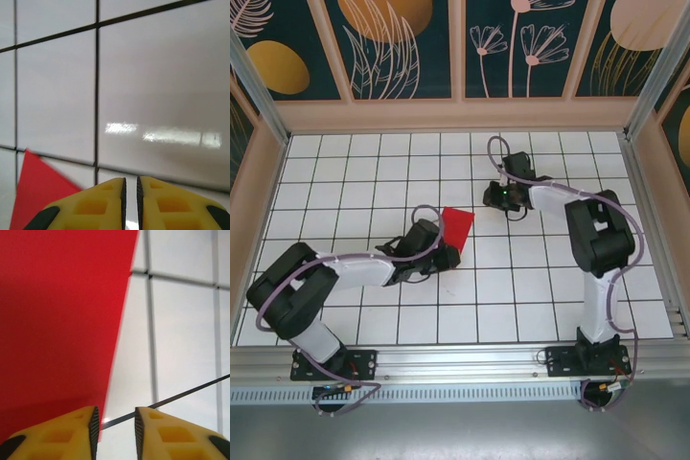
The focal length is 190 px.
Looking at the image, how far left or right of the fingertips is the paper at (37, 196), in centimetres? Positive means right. -8.5
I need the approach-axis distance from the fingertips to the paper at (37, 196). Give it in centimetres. 5.2
